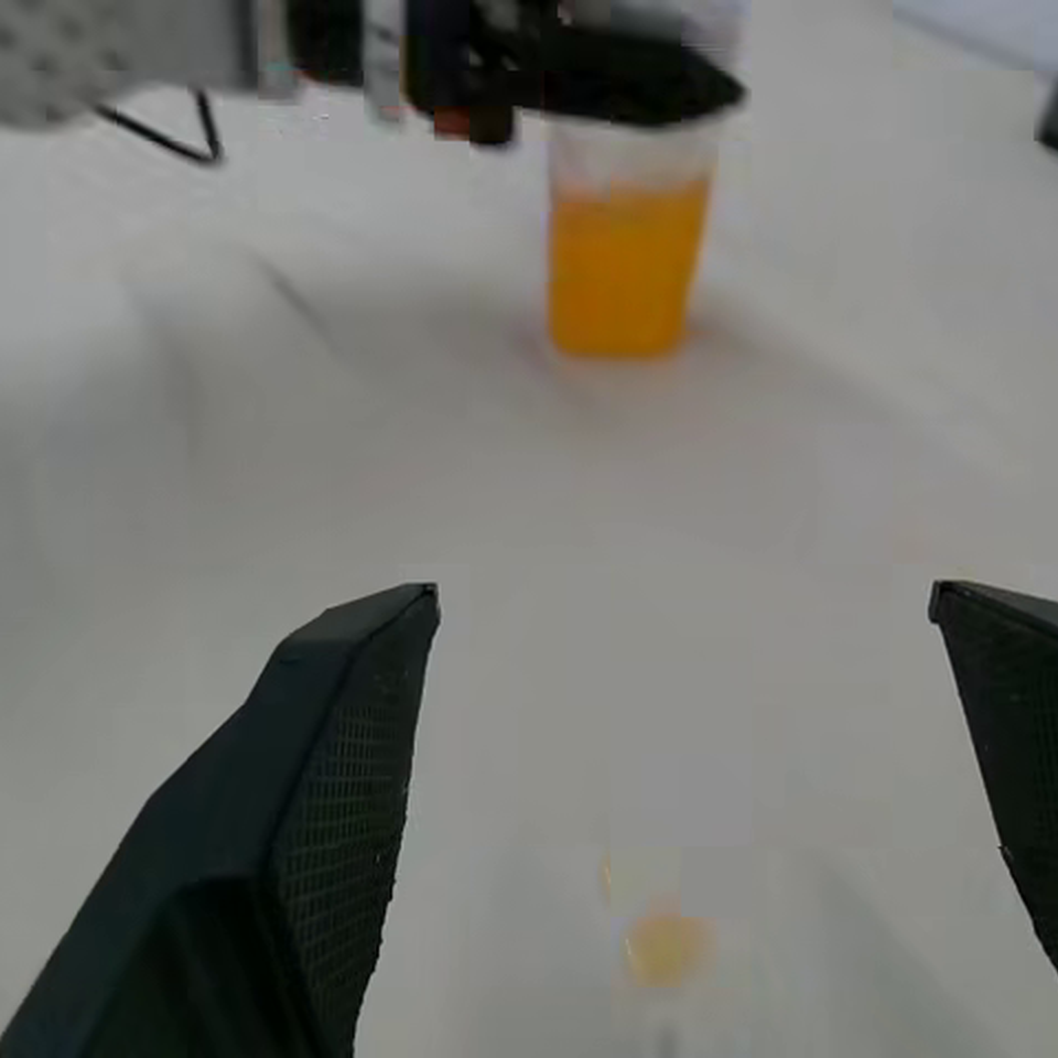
Question: I'm curious how wide the small orange drop at pixel <662, 951> is. I need it in millimeters. No need to be exact.
Answer: Just about 18 mm.

Question: Camera distance of the small orange drop at pixel <662, 951> (millimeters)? No need to be exact.
Answer: That's 183 mm.

